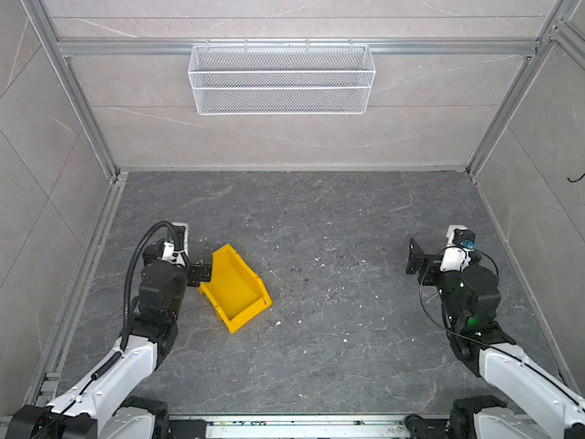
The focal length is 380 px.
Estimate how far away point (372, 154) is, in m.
1.222
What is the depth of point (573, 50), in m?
0.835
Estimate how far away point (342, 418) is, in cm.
77.8
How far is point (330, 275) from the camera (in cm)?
99.4
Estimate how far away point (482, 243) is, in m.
1.058
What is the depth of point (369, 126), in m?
1.152
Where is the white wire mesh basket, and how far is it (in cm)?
(219, 85), 90.4 cm
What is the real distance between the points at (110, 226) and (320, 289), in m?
0.631
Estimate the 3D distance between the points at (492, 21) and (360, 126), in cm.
41.2
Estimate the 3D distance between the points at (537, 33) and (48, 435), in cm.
124.5
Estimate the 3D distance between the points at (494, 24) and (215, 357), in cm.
102.9
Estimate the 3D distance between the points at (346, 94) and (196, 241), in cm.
57.1
